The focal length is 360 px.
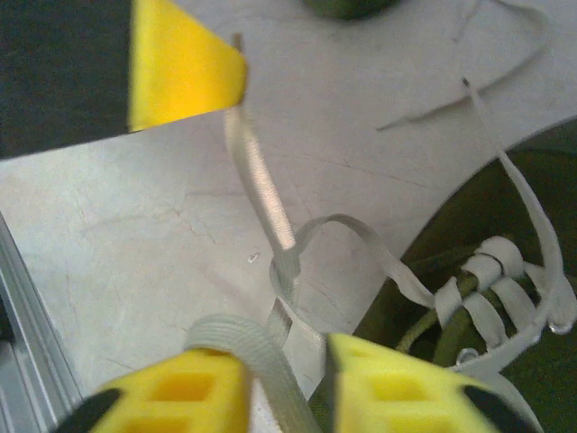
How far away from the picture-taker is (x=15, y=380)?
0.31 metres

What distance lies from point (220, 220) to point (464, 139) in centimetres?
17.8

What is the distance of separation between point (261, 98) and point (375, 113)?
0.346 ft

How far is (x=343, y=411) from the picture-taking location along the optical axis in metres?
0.07

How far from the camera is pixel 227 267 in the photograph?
10.09 inches

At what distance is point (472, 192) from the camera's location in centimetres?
16.9

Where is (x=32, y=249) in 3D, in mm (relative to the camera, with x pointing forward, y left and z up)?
(374, 268, -34)

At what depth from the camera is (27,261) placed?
1.218 feet

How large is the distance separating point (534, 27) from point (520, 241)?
165 mm

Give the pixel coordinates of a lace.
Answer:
(257, 171)

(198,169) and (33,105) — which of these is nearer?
(33,105)

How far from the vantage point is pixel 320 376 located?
0.20m

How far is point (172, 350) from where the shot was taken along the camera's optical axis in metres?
0.25

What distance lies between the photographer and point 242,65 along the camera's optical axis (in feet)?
0.36

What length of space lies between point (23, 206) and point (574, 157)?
51.1 centimetres

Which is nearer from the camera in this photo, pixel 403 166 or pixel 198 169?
pixel 403 166

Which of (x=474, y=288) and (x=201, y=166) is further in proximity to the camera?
(x=201, y=166)

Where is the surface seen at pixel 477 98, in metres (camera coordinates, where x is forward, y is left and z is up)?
(0.221, -0.122, 0.075)
